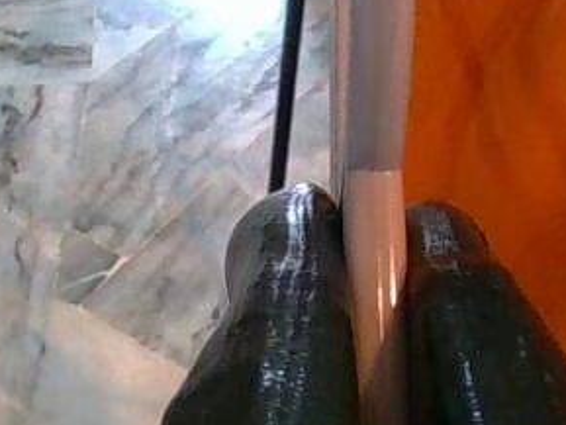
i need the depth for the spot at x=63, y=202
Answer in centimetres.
approximately 112.5 cm

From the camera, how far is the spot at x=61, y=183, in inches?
approximately 45.2 in

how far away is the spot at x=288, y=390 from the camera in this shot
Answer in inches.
approximately 2.4 in

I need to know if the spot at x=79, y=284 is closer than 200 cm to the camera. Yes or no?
yes

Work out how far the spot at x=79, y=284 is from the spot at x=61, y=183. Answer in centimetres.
approximately 19.2 cm

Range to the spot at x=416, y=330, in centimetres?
approximately 7.3 cm

